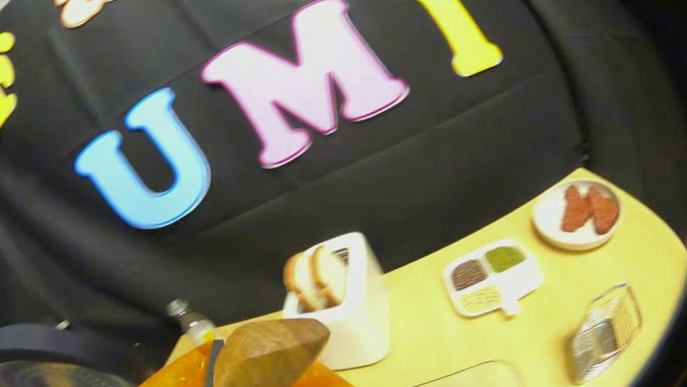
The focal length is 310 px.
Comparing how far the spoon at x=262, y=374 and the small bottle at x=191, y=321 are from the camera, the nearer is the spoon.
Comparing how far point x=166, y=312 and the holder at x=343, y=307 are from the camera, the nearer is the holder at x=343, y=307.
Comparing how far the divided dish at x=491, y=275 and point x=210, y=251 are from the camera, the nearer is the divided dish at x=491, y=275.
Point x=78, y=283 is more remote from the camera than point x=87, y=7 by 12.8 cm.
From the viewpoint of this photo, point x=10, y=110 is 39.3 cm away.
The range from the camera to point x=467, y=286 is 50.2 cm.
